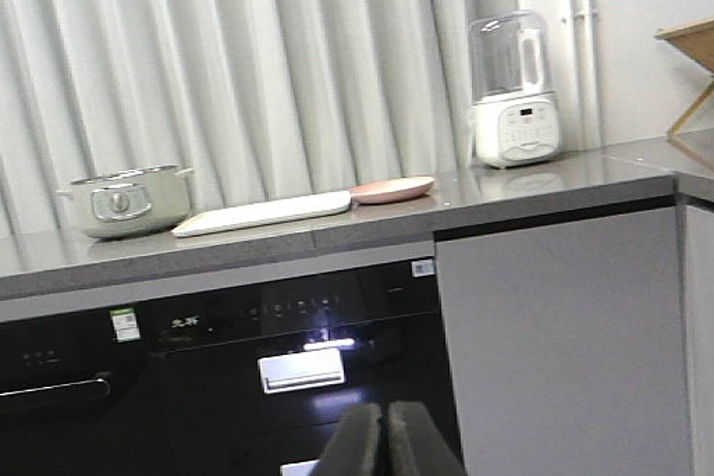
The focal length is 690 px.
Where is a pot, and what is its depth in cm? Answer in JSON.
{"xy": [130, 202], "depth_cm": 150.1}
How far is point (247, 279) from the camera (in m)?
1.336
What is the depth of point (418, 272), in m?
1.342
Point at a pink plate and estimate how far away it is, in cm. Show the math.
Pixel: (400, 188)
Edges: (351, 195), (432, 186)
Apparent size = √((432 - 351)² + (195 - 186)²) = 81 px
True size ≈ 17.7 cm
Depth = focal length × true size / apparent size = 690 × 17.7 / 81 = 150.8 cm
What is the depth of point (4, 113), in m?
1.874
